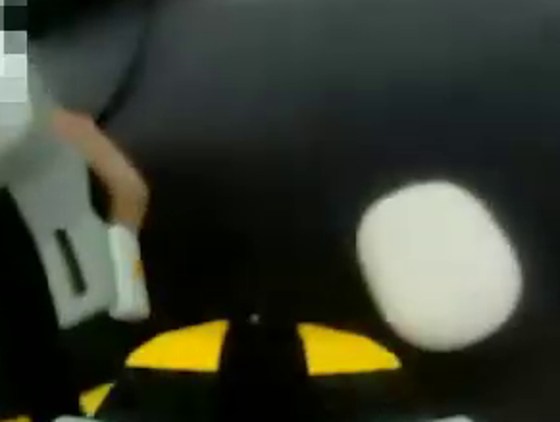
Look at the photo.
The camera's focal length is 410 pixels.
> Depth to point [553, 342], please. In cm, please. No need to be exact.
12 cm, roughly.
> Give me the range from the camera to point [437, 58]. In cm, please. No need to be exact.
Somewhere near 22 cm.
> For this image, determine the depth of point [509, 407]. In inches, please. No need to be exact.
It's roughly 4 in from the lens.
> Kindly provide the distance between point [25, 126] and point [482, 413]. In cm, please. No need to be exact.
approx 17 cm
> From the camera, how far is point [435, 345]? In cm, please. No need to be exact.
Maybe 12 cm.
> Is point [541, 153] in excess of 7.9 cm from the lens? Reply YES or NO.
YES.
